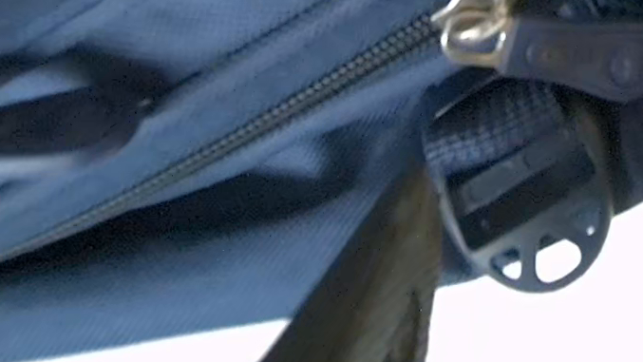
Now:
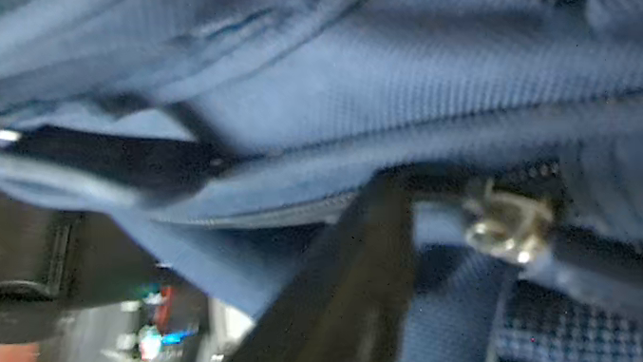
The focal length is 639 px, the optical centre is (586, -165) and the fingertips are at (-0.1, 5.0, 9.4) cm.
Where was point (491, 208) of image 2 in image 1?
[465, 3]
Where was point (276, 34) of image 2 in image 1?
out of view
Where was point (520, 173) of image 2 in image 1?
out of view
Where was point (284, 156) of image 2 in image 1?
[234, 57]
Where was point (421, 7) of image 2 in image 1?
out of view
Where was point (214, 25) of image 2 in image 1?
out of view
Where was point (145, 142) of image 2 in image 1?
[40, 104]
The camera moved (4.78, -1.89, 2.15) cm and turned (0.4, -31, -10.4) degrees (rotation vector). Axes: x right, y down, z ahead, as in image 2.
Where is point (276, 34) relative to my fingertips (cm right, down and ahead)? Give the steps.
Same point in image 1: out of view, so can't triangulate
Estimated depth ~ 8.7 cm
Right of the camera = (x - centre x) * depth / focal length = (276 - 586) * 8.7 / 639 = -4.2 cm
Down from the camera = (y - centre y) * depth / focal length = (34 - (-165)) * 8.7 / 639 = 2.7 cm
Offset = (right, down, depth) - fingertips = (-4.2, 2.7, 8.7) - (-0.1, 5.0, 9.4) = (-4.1, -2.3, -0.7) cm
If I closed now, would that point be between the fingertips? no
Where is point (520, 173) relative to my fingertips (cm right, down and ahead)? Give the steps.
Same point in image 1: out of view, so can't triangulate
Estimated depth ~ 7.8 cm
Right of the camera ~ -0.8 cm
Down from the camera ~ 3.9 cm
Offset = (right, down, depth) - fingertips = (-0.8, 3.9, 7.8) - (-0.1, 5.0, 9.4) = (-0.7, -1.1, -1.6) cm
If I closed now, would that point be between the fingertips? maybe
